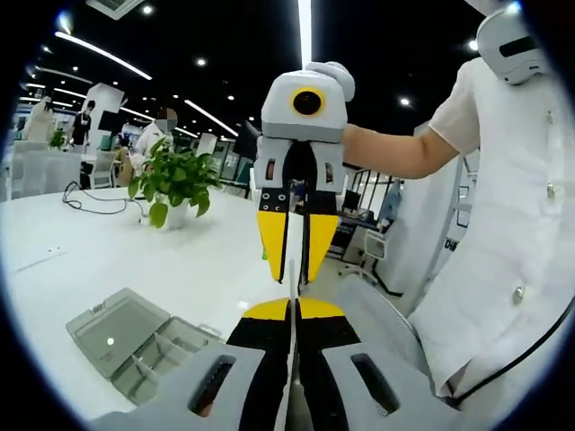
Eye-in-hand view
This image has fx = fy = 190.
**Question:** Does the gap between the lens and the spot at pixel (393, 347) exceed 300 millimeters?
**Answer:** no

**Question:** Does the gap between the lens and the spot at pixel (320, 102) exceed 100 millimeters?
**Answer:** yes

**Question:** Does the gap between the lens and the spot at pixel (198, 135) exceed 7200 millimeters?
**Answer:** no

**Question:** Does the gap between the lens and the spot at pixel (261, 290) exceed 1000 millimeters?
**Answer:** no

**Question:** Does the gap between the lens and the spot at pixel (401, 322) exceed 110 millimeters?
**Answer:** yes

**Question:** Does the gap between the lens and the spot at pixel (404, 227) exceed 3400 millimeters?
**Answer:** no

